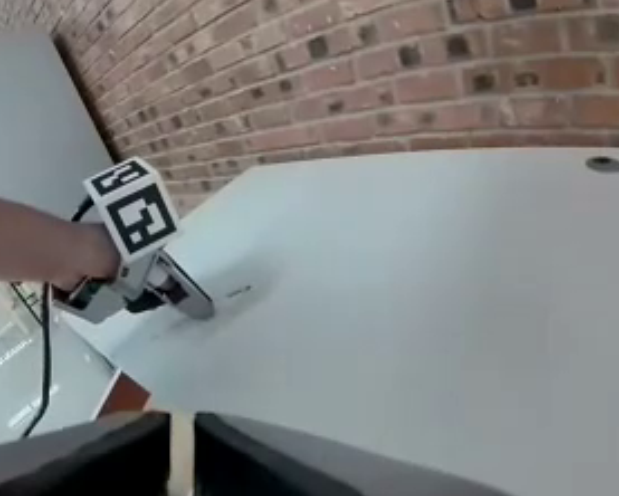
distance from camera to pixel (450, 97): 60.9 cm
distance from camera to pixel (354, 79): 67.1 cm
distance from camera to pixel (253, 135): 87.6 cm
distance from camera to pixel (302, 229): 54.5 cm
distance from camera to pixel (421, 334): 32.7 cm
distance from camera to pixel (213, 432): 9.0 cm
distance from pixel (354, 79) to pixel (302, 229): 34.9 cm
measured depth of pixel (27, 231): 21.2 cm
